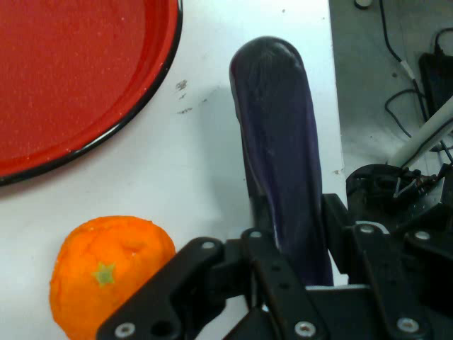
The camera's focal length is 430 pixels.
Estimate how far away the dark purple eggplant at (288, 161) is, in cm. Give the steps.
Physical size ≈ 3.4 cm
Edge pixels: (245, 169), (318, 157)
Size in the image = √((318 - 245)² + (169 - 157)²) = 74 px
Distance from the camera = focal length × physical size / size in the image = 430 × 3.4 / 74 = 19.8 cm
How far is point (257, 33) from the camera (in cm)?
30.0
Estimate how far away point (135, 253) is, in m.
0.180
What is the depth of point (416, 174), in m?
0.698
